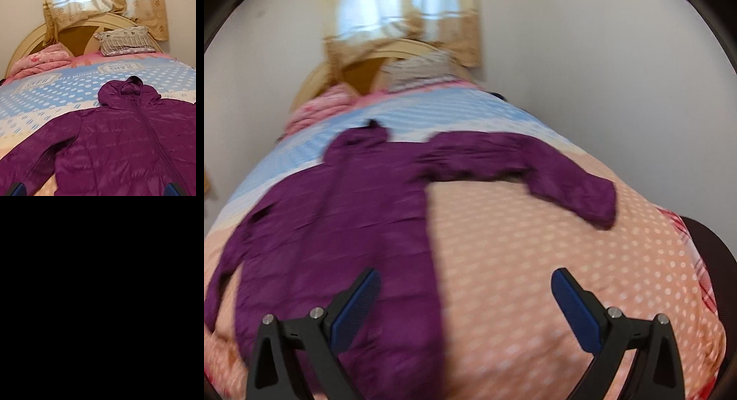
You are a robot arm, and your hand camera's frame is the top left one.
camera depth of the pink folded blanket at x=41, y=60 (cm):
146.6
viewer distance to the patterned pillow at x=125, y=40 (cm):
168.5
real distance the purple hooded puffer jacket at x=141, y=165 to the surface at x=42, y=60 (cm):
140.2
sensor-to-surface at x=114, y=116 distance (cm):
50.3
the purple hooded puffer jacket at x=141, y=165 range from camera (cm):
29.7
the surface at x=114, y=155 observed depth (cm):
34.5
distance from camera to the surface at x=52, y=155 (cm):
36.0
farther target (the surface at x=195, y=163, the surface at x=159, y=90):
surface at x=159, y=90
